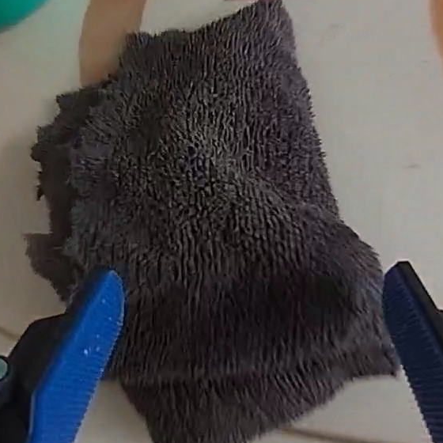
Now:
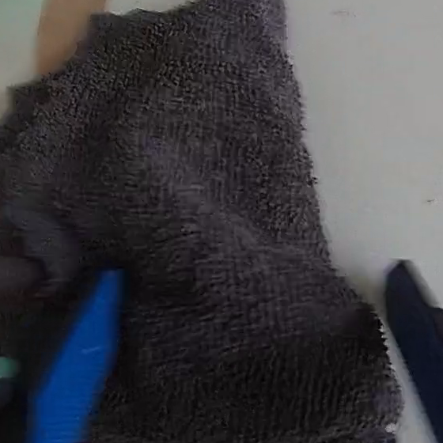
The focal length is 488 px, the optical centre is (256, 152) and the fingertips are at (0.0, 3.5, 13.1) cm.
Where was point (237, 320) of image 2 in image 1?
[268, 256]
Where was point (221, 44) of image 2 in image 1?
[244, 53]
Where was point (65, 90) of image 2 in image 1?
[114, 95]
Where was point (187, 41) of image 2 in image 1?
[216, 52]
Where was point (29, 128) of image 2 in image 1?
[88, 124]
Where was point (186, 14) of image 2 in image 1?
[213, 31]
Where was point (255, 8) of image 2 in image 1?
[269, 24]
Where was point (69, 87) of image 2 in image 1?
[118, 92]
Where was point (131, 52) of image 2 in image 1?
[169, 63]
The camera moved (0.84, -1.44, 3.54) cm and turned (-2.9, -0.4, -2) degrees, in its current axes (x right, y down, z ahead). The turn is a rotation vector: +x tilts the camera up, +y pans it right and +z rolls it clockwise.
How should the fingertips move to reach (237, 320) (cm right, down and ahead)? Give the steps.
In image 1: (268, 256)
Lens distortion: small
Corrected for the turn = (268, 256) rotated by (2.9, 0.4, 2) degrees = (268, 231)
Disparity in y = 231 − 320 = -89 px
Pixels from centre = 231 − 152 = 79 px
Depth = (focal length × move down − pixels from centre × move ahead) ÷ disparity = (488 × (-1.44) − 79 × 3.54) ÷ (-89) = (-702.72 − 279.66) ÷ (-89) = -982.38 ÷ (-89) = 11.0 cm
Right of the camera ≈ -0.4 cm
Down from the camera ≈ 4.0 cm
Offset = (right, down, depth) − fingertips = (-0.4, 4.0, 11.0) − (0.0, 3.5, 13.1) = (-0.4, 0.5, -2.1) cm
Between the fingers? yes
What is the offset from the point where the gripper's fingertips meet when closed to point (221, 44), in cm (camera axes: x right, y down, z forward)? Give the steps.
In image 1: (244, 53)
Lens distortion: small
Corrected for the turn = (244, 53) rotated by (2.9, 0.4, 2) degrees = (251, 27)
Disparity in x = 251 − 221 = 30 px
Pixels from centre = 251 − 256 = -5 px
Depth = (focal length × move right − pixels from centre × move ahead) ÷ disparity = (488 × 0.84 − (-5) × 3.54) ÷ 30 = (409.92 − (-17.7)) ÷ 30 = 427.62 ÷ 30 = 14.3 cm
Right of the camera = (x − centre x) × depth ÷ focal length = (221 − 256) × 14.3 ÷ 488 = -1.0 cm
Down from the camera = (y − centre y) × depth ÷ focal length = (44 − 152) × 14.3 ÷ 488 = -3.2 cm
Offset = (right, down, depth) − fingertips = (-1.0, -3.2, 14.3) − (0.0, 3.5, 13.1) = (-1.0, -6.7, 1.2) cm
Between the fingers? no
